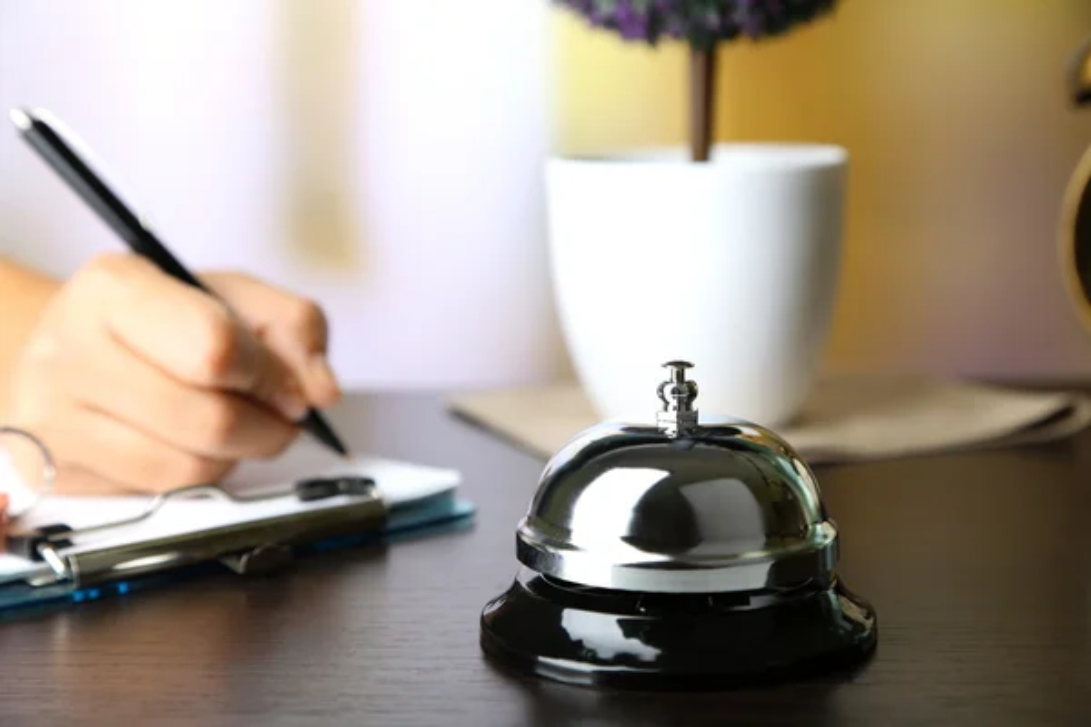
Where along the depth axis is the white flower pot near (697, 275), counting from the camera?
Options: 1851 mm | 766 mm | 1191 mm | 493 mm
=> 766 mm
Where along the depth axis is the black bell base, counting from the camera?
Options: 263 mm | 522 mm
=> 522 mm
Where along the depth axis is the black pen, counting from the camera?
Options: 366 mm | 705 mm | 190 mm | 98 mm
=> 705 mm
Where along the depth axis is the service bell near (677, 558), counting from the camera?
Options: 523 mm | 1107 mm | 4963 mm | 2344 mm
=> 523 mm
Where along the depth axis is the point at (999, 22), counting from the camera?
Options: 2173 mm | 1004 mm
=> 1004 mm
